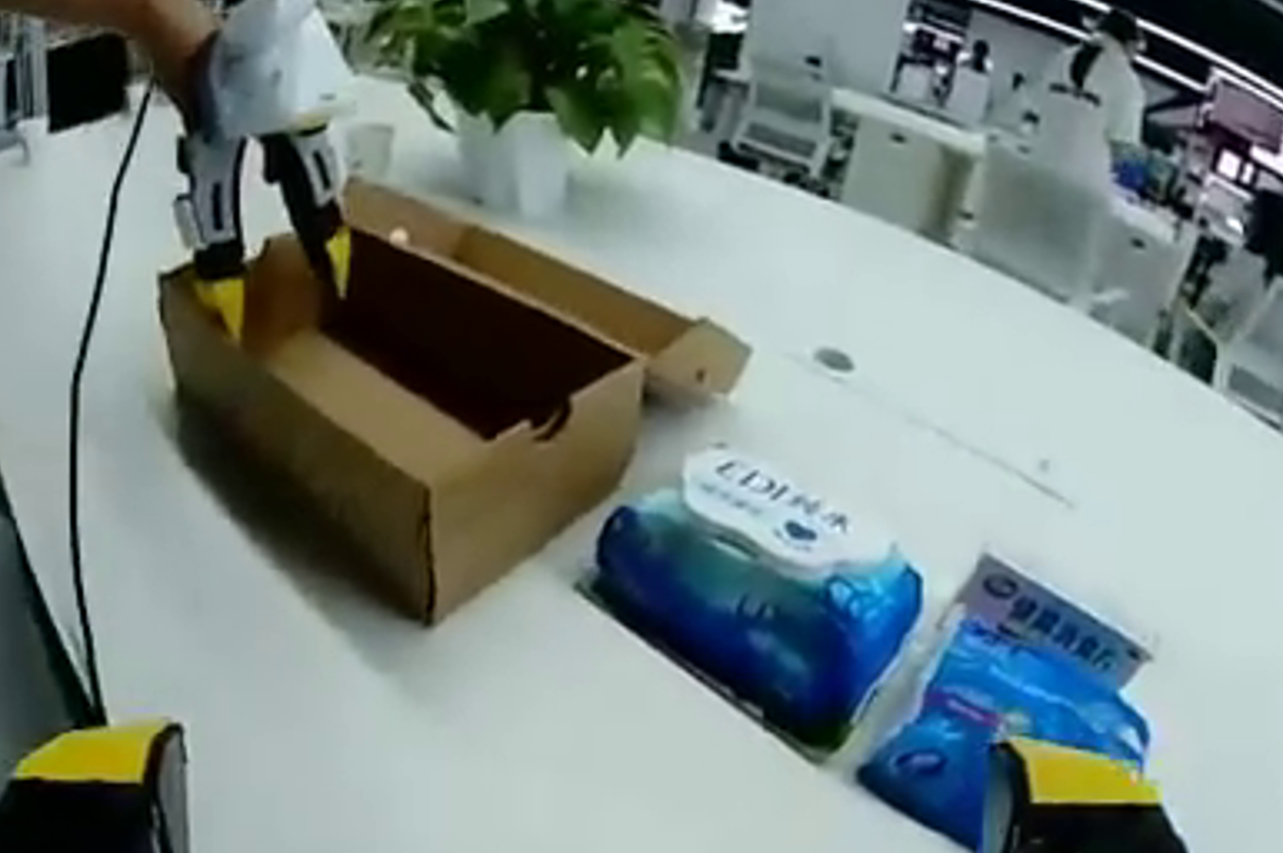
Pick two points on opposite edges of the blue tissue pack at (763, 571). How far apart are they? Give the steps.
Real size ~ 10.1 cm
Opposite edges: (697, 672), (815, 494)
Size in pixels = sqrt((815 - 697)**2 + (672 - 494)**2) = 214 px
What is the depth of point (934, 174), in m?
2.80
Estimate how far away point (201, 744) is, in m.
0.24
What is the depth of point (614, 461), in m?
0.39
